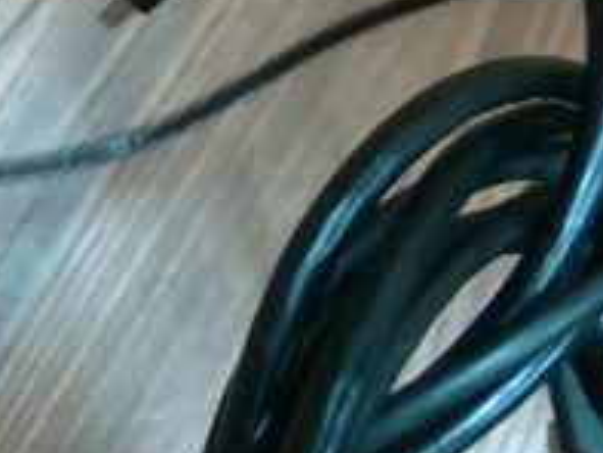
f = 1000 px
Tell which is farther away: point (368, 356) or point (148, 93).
Point (148, 93).
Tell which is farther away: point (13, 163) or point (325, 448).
Point (13, 163).
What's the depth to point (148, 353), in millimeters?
283mm.
